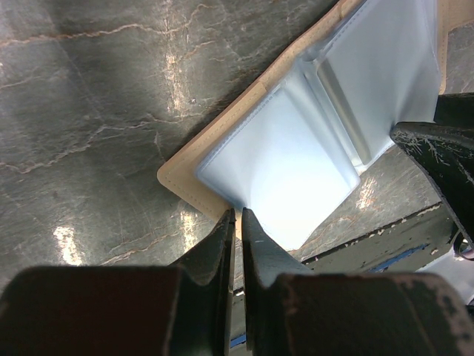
**Question:** How far is the beige cover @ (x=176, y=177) from the end effector fingertips? I need it in m. Just the number.
**Answer:** 0.041

